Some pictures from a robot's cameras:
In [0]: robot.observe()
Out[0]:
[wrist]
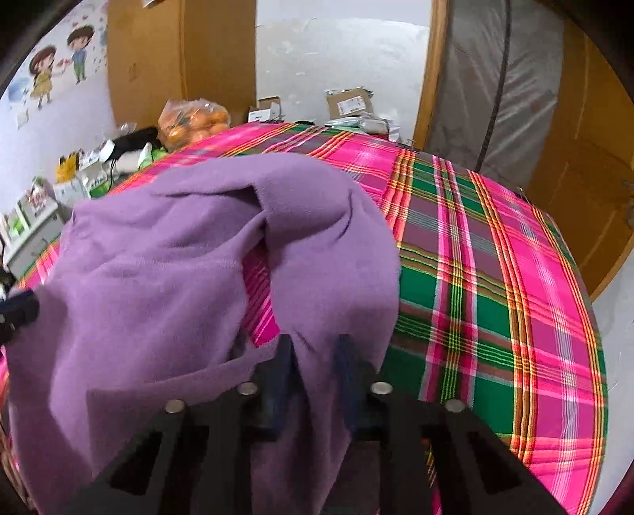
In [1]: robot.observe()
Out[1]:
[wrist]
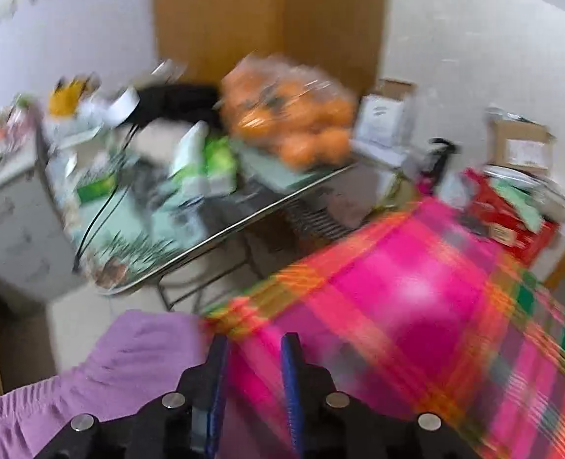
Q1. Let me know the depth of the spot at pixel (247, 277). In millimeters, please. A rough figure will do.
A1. 1049

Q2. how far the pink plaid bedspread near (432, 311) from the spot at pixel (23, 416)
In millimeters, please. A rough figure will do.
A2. 290

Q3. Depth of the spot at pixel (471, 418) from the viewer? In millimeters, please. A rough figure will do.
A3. 137

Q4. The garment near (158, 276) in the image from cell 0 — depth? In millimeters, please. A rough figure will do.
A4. 130

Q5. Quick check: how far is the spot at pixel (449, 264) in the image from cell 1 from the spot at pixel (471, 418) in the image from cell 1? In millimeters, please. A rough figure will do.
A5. 132

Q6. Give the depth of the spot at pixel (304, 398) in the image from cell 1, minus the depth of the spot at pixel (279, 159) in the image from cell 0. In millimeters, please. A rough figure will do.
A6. -111

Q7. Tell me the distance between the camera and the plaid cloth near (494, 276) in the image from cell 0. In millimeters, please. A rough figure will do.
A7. 184

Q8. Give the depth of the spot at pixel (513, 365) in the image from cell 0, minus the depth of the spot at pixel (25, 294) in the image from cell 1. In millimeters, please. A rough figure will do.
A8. -747

